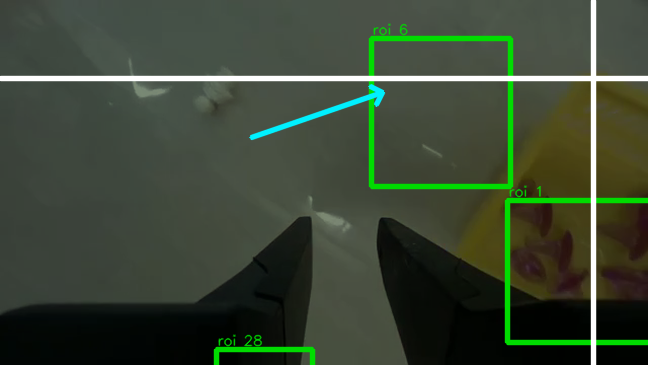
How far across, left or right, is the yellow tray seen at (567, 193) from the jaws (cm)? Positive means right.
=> +13.2
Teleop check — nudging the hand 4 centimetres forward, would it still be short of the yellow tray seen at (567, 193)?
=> Yes.
